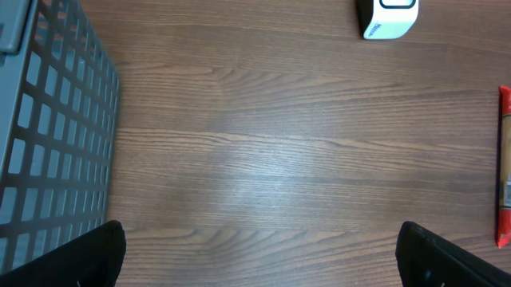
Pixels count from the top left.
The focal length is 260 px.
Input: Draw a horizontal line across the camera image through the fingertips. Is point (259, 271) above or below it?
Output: below
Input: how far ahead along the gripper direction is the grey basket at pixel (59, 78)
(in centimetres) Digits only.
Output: 17.7
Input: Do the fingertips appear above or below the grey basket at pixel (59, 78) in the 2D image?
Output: below
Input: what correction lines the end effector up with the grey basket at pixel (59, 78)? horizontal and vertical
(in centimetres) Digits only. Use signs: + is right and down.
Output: [-18.9, -2.1]
